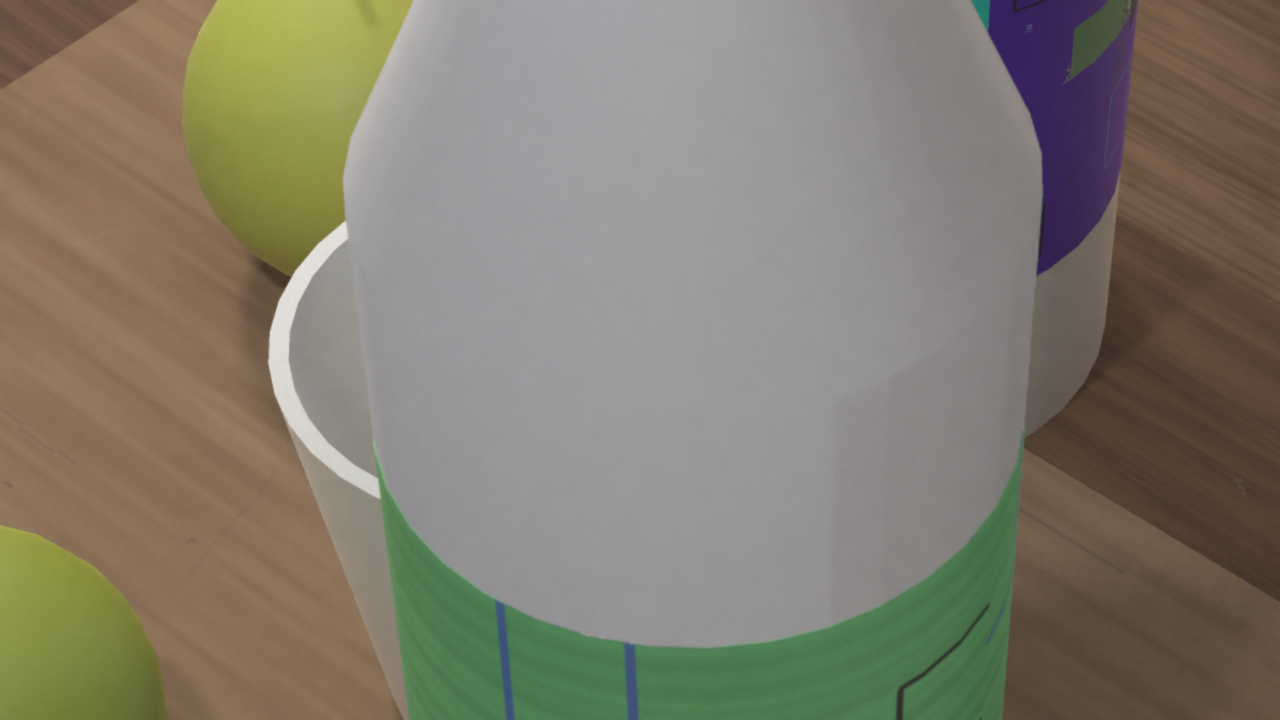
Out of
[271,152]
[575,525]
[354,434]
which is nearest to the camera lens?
[575,525]

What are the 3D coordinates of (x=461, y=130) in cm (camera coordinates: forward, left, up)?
(32.8, 1.8, 2.3)

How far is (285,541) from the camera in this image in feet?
1.862

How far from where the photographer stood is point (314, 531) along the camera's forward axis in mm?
569

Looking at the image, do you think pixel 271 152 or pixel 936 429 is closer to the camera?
pixel 936 429

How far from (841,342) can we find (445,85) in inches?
1.88

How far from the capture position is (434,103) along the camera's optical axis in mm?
332

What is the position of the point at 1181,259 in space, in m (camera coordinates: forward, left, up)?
(0.611, -0.101, 0.019)

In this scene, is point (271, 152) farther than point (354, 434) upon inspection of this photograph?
Yes

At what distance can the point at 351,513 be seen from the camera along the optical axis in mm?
481

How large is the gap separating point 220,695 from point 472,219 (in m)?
0.232

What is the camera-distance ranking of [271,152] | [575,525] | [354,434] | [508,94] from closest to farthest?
[508,94] < [575,525] < [354,434] < [271,152]

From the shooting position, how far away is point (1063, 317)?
0.566 meters

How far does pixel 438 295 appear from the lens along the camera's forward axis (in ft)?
1.099

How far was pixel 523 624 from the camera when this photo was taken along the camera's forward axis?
14.16 inches

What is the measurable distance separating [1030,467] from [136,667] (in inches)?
6.60

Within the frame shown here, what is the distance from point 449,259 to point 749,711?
0.215 feet

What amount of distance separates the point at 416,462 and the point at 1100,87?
21.1cm

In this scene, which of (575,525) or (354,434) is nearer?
(575,525)

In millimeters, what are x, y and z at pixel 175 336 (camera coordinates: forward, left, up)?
(604, 86, 4)

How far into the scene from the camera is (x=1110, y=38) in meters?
0.528

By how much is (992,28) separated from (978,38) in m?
0.165

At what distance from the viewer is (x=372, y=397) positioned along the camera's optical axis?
0.366m
